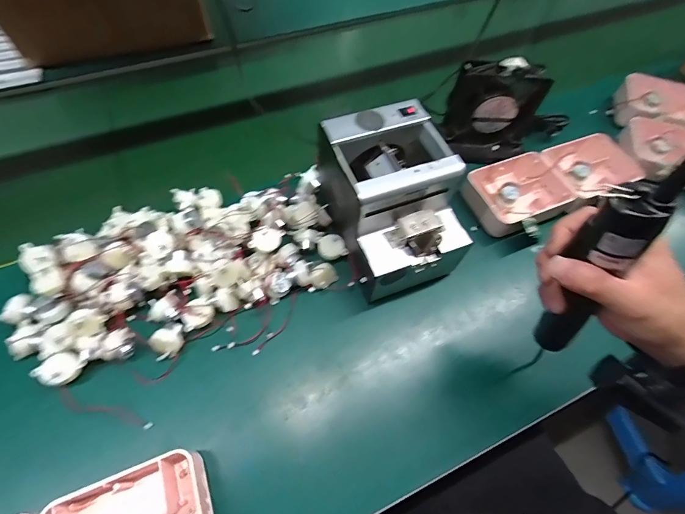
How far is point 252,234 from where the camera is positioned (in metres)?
0.431

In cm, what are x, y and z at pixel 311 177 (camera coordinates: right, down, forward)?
(-4.6, -11.7, 51.6)

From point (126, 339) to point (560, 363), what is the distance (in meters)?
0.538

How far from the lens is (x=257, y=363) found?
1.344ft

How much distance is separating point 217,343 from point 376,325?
19.2 centimetres

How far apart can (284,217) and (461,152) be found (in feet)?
1.069

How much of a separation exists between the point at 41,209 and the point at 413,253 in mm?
635

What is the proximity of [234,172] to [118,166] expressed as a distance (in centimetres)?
20.5

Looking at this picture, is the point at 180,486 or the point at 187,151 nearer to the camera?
the point at 180,486

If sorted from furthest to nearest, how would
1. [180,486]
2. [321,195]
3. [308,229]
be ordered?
[321,195], [308,229], [180,486]

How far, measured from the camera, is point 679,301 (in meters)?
0.248

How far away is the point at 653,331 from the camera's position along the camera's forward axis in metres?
0.253

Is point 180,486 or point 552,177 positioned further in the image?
point 552,177

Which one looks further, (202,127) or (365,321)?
(202,127)

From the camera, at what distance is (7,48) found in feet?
2.226

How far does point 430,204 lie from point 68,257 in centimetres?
43.3

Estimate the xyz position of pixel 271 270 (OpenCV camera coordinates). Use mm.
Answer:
(-90, 17, 446)

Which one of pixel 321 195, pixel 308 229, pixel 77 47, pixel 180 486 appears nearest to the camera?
pixel 180 486

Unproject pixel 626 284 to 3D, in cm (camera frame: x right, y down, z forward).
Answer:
(19.7, 1.9, 24.3)

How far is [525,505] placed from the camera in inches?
17.00

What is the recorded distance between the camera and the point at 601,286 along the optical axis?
0.243 meters

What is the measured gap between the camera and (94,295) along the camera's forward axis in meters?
0.404

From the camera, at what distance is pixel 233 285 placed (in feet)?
1.401
